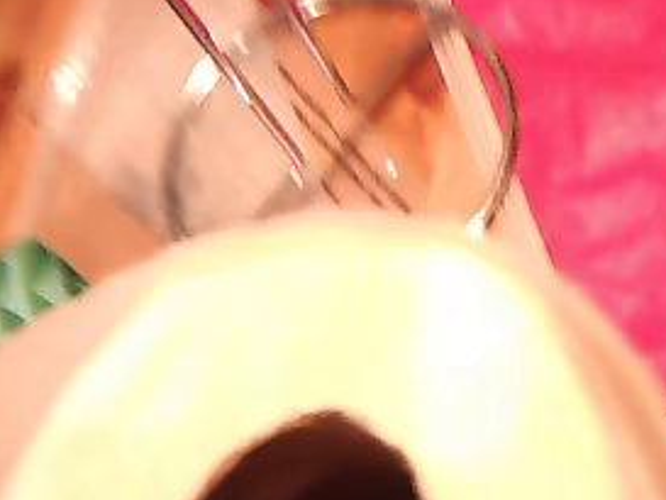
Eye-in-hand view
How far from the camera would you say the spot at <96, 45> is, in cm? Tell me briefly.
The camera is separated from the spot at <96, 45> by 47.9 cm.

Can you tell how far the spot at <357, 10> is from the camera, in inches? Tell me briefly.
The spot at <357, 10> appears at a camera distance of 17.5 in.

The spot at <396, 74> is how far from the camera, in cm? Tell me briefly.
The estimated depth of the spot at <396, 74> from the camera is 42.5 cm.

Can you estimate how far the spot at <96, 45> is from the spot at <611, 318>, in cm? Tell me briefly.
Taking depth into account, the spot at <611, 318> and the spot at <96, 45> are 24.7 cm apart.

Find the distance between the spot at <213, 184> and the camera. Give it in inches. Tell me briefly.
The estimated depth of the spot at <213, 184> from the camera is 17.0 in.

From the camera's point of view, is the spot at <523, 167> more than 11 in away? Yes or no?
Yes

